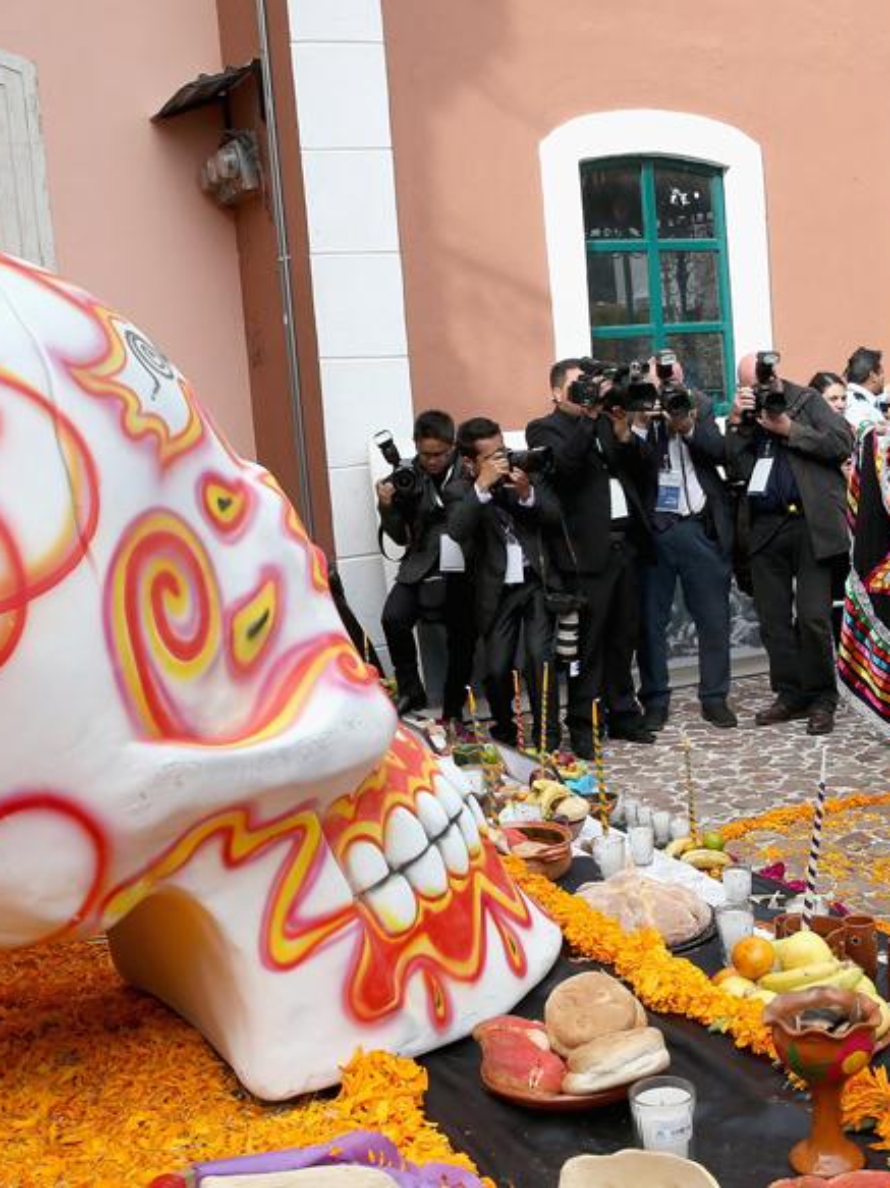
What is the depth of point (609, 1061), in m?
2.576
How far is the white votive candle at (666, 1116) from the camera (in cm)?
236.5
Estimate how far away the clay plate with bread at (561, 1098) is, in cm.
255.9
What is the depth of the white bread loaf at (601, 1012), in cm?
272.5
